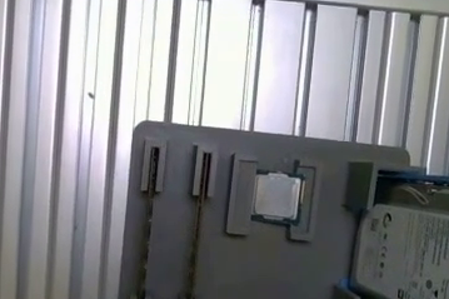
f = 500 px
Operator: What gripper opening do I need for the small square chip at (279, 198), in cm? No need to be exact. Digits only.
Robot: 3
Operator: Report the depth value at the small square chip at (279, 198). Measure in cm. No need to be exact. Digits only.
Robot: 35
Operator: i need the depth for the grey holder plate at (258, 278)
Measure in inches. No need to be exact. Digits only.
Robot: 14
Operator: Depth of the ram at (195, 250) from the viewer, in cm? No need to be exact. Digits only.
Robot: 36
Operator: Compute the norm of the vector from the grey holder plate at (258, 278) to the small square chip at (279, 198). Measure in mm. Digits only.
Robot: 62
